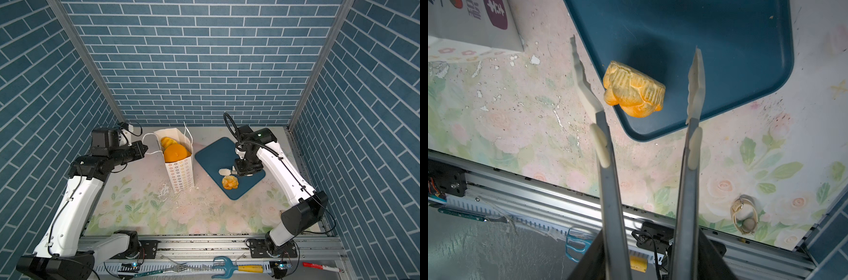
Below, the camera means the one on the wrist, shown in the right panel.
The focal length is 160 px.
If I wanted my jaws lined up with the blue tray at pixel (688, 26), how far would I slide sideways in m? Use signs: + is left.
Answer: -0.061
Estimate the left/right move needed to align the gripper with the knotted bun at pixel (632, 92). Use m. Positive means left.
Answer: 0.016
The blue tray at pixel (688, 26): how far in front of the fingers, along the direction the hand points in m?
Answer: 0.216
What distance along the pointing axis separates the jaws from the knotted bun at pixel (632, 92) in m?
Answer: 0.136
